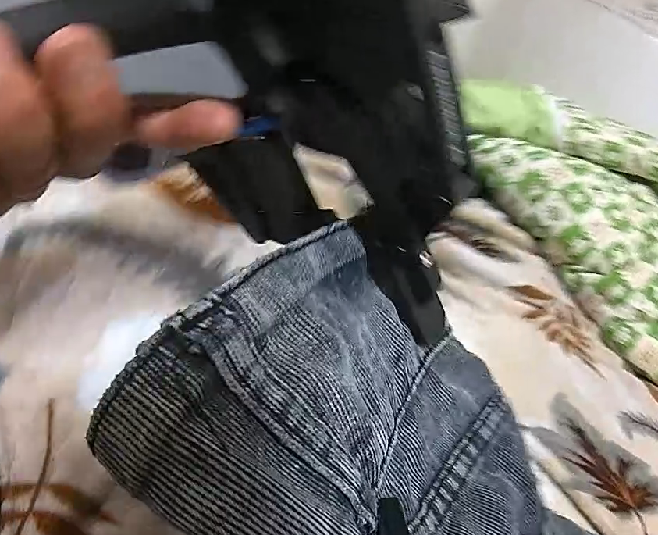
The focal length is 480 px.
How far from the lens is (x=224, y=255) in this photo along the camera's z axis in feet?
1.125

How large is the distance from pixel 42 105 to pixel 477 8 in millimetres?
1133

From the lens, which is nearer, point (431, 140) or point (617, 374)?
point (431, 140)

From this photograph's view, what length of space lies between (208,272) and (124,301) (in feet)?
0.218

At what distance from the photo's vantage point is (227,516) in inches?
3.19

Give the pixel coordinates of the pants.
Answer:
(296,411)

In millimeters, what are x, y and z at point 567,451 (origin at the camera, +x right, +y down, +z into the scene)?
(181, 128, 309)

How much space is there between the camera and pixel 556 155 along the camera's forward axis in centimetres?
58.9

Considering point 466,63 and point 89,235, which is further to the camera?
point 466,63

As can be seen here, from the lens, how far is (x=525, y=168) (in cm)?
58.4

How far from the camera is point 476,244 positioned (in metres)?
0.549

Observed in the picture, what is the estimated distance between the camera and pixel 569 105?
0.649 metres

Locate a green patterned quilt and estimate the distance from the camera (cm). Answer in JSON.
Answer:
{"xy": [601, 216], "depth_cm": 52.8}

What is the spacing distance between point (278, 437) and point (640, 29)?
3.570 feet

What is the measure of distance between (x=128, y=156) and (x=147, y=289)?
0.568 ft

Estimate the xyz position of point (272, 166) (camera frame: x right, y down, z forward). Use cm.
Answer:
(-2.1, -4.0, 18.4)

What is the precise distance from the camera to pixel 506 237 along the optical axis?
0.582 m

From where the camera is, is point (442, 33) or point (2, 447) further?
point (2, 447)

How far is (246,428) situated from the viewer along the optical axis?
89 mm
